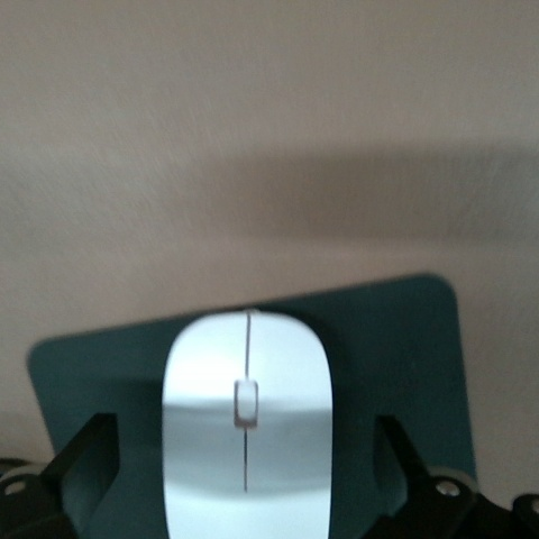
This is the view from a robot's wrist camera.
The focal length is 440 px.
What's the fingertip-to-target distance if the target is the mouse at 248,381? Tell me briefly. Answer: Right now, the mouse at 248,381 is 32 millimeters from the gripper tips.
